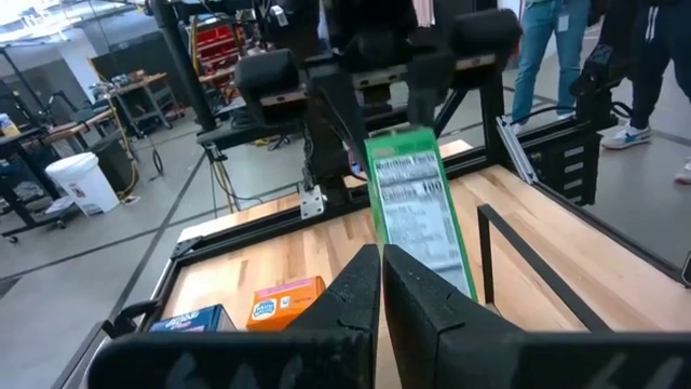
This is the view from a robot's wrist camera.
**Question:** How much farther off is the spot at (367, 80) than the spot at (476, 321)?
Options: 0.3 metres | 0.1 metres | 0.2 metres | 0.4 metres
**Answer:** 0.2 metres

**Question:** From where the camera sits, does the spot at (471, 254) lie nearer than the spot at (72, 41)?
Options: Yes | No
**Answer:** Yes

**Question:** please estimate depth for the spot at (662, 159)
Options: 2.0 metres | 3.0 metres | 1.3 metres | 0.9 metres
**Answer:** 2.0 metres

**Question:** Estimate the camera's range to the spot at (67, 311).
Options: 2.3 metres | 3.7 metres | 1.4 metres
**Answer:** 2.3 metres

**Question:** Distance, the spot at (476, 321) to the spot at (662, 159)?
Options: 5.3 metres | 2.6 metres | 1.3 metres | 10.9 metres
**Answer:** 2.6 metres

